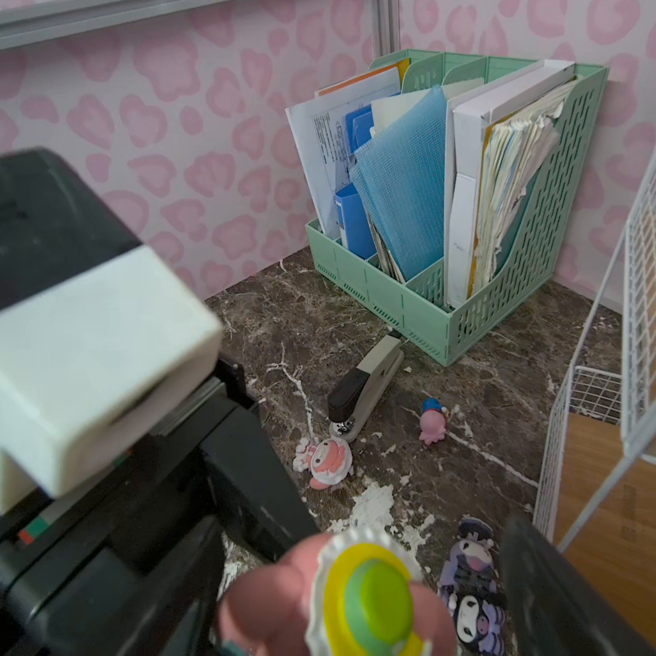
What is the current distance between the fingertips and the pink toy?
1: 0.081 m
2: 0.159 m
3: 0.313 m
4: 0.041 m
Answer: 3
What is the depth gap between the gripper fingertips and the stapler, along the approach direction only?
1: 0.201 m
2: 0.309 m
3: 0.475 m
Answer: 2
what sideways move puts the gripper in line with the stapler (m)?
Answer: Right 0.003 m.
